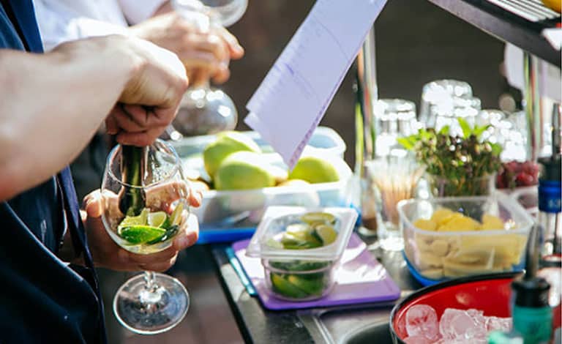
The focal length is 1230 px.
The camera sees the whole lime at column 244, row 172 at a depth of 5.8 feet.
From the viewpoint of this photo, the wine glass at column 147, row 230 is 4.3 feet away.
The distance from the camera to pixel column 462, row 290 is 4.2 feet.
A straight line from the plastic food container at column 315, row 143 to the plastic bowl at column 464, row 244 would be 1.8 feet long.
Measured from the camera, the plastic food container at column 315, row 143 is 6.5 feet away.
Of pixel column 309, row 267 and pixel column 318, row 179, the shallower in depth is pixel column 309, row 267.
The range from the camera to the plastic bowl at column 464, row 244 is 4.8 feet.
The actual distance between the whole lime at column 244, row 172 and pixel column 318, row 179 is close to 0.4 feet.
